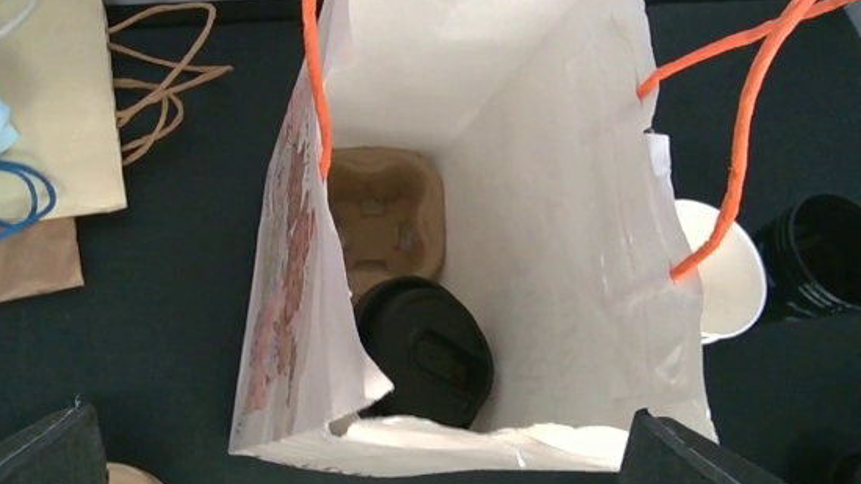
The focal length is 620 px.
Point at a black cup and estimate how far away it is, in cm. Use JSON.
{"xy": [806, 276], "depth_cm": 40.9}
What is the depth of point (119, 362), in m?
0.41
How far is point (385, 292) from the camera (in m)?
0.32
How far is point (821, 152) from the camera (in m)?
0.60
